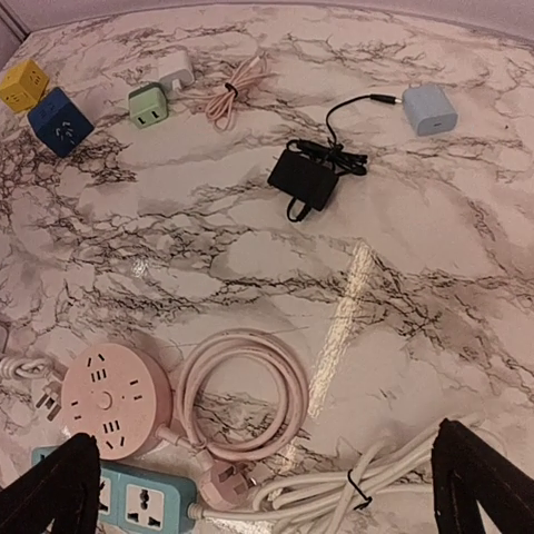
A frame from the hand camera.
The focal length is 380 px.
* **closest to claw, the black charger located at 307,171 or the white plug located at 174,66:** the black charger
* **sideways offset of the pink round socket from fingertips:** 0.115 m left
* **the teal power strip lateral side relative to the gripper:** left
* **Cam-frame fingertip up/down to face the teal power strip:** down
* **the pink round socket axial distance ahead of gripper:** 0.149 m
